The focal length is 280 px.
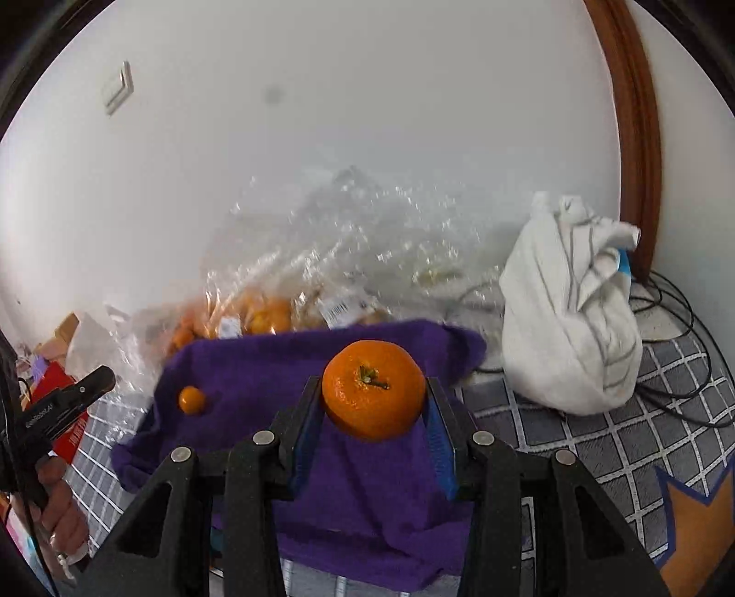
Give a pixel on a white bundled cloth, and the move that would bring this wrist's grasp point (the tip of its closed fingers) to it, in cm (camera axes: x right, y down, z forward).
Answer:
(569, 317), offset (13.8, -3.3, 3.6)

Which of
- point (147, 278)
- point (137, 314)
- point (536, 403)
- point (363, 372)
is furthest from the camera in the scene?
point (147, 278)

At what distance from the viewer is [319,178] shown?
1.131ft

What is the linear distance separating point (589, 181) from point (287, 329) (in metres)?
0.487

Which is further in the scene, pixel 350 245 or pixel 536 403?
pixel 350 245

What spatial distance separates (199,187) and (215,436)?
36.3cm

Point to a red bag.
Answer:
[72, 440]

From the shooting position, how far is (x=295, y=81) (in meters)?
0.266

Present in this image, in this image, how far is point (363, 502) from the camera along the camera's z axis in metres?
0.168

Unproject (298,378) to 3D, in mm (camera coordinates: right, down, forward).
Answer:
(-78, 69, 287)

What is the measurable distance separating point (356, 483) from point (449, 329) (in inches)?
6.16

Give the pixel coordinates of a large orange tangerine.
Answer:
(373,388)

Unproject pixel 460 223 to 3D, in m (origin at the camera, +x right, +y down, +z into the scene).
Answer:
(0.098, -0.100, 0.297)

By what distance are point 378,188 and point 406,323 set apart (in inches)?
7.59

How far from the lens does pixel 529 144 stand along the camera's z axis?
289mm

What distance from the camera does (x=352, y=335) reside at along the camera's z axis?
278mm

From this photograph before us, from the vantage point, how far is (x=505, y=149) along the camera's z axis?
300 millimetres

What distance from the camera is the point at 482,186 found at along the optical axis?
13.16 inches

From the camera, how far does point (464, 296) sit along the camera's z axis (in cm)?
31.1

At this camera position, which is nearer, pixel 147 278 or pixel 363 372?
pixel 363 372
